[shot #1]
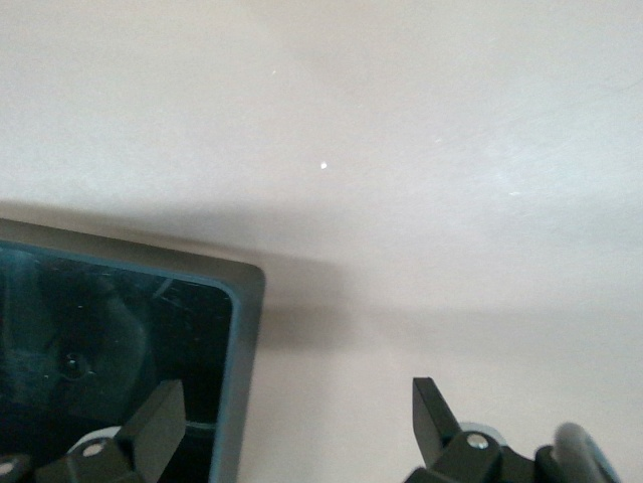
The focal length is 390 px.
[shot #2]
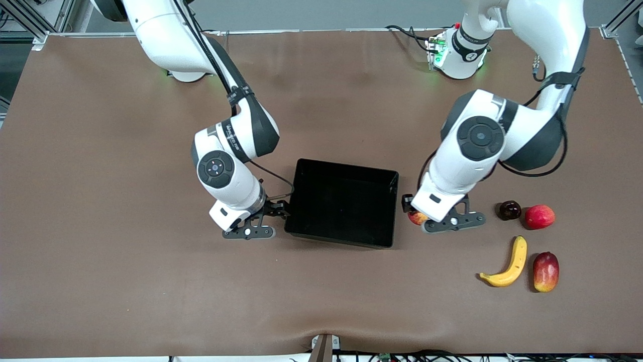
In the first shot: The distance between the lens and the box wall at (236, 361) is 0.224 meters.
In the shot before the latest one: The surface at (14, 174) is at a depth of 0.308 meters.
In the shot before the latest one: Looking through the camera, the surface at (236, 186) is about 0.293 meters away.
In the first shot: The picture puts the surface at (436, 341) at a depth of 0.292 meters.
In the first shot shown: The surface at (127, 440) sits 0.113 meters from the camera.
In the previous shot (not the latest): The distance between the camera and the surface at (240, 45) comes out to 0.282 meters.
